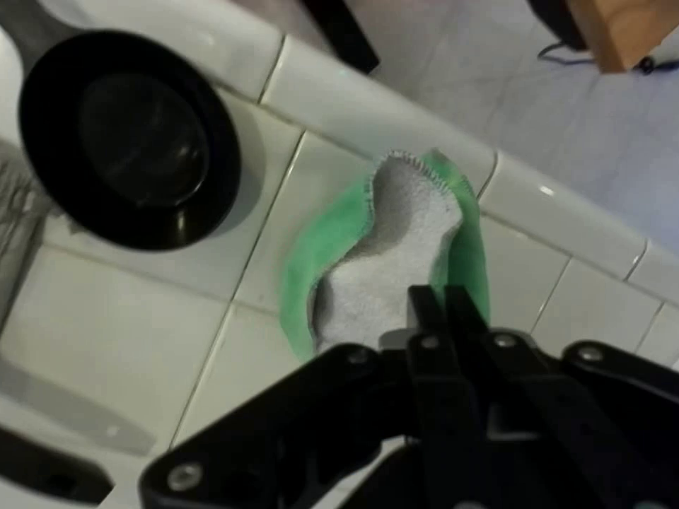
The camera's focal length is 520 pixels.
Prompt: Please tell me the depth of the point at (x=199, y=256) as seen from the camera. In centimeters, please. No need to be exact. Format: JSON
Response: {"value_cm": 31}

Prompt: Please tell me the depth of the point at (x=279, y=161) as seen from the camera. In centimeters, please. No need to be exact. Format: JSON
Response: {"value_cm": 31}

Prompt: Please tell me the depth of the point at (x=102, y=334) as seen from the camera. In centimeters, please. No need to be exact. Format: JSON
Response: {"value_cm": 31}

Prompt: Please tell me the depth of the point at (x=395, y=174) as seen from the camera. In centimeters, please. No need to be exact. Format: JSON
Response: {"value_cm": 22}

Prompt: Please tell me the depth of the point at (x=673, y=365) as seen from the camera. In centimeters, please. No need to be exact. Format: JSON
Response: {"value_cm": 45}

